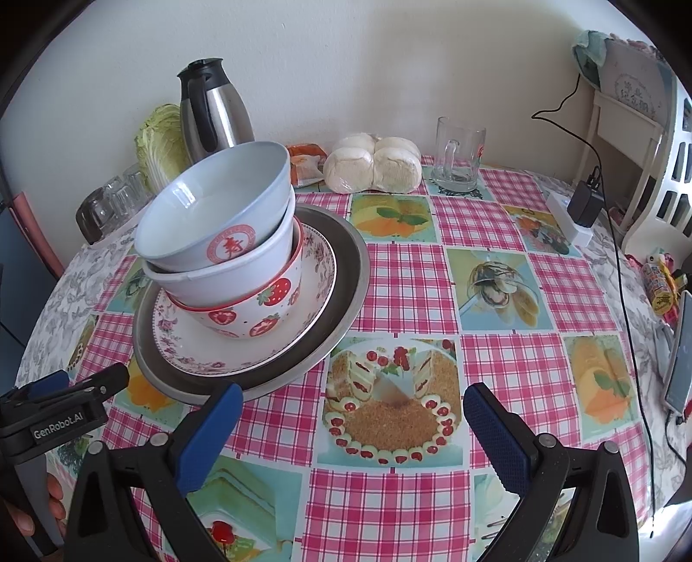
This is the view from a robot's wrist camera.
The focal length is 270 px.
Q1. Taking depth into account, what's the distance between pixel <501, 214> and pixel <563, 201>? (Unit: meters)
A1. 0.153

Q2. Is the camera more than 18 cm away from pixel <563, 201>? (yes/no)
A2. Yes

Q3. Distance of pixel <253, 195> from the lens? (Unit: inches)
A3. 6.3

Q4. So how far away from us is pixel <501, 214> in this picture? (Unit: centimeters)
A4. 34.0

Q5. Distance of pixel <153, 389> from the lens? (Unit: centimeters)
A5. 21.1

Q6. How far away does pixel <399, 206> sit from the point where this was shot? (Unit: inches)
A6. 14.0

